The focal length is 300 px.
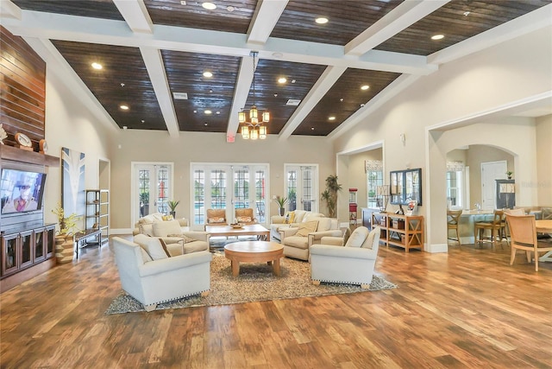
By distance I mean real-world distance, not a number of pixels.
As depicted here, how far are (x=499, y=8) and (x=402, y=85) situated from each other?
9.05 feet

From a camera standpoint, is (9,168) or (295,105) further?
(295,105)

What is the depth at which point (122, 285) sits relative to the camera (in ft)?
12.8

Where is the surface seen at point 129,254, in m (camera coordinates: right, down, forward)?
(-1.68, 0.80, 3.45)

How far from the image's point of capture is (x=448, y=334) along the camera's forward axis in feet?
9.43

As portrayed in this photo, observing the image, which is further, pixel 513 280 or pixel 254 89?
pixel 254 89

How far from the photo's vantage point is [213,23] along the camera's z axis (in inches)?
186

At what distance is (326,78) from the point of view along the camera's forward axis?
651 cm

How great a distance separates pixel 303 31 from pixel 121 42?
9.57 feet

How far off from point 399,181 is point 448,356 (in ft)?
17.6

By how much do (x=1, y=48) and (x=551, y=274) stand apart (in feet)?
30.0

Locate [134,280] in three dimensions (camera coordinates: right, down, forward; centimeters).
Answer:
(-165, 112, 351)

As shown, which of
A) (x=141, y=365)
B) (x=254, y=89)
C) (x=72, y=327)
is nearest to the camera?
(x=141, y=365)

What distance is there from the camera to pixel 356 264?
163 inches

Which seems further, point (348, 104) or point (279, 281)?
point (348, 104)

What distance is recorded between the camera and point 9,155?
4.31 meters

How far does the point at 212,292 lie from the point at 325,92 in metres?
5.20

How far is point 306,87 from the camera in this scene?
7.20 m

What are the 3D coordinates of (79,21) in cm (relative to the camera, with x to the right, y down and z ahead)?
(-295, -245, 452)

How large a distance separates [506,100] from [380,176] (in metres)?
7.83

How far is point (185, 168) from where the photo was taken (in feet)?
33.4

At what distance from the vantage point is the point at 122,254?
3.59m

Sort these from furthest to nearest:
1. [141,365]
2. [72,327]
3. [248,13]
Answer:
[248,13], [72,327], [141,365]
